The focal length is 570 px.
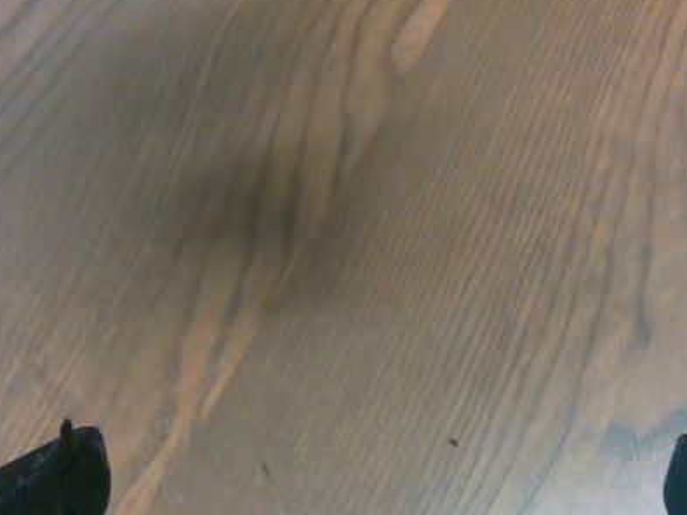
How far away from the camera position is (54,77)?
1.251 ft

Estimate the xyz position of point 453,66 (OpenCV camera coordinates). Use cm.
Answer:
(6.3, -10.9, 32.2)

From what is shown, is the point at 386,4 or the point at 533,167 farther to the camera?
the point at 386,4

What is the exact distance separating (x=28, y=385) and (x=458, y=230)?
26.0 cm

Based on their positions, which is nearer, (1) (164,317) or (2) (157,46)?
(1) (164,317)

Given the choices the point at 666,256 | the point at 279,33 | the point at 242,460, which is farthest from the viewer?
the point at 279,33

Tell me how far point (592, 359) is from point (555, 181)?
95 mm

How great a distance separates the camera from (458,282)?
0.965 feet

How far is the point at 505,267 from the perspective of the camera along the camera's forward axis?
0.291 meters

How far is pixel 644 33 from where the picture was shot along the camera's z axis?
0.992ft

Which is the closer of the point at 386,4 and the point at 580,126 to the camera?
the point at 580,126

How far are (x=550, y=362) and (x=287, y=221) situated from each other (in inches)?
6.32

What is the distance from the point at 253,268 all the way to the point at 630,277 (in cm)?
20.1

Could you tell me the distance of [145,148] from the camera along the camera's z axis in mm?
354

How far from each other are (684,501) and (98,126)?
1.208 ft

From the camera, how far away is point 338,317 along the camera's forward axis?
304 millimetres

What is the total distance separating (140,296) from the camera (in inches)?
13.07

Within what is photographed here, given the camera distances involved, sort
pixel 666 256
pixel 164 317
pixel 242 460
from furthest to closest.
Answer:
1. pixel 164 317
2. pixel 242 460
3. pixel 666 256

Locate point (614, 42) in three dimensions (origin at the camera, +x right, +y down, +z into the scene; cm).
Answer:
(15.1, -12.0, 30.5)

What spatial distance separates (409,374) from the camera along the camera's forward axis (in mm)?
289

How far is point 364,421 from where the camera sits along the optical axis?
0.289m

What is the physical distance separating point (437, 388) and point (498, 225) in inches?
3.61

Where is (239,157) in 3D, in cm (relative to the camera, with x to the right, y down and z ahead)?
(-6.0, -5.9, 33.9)
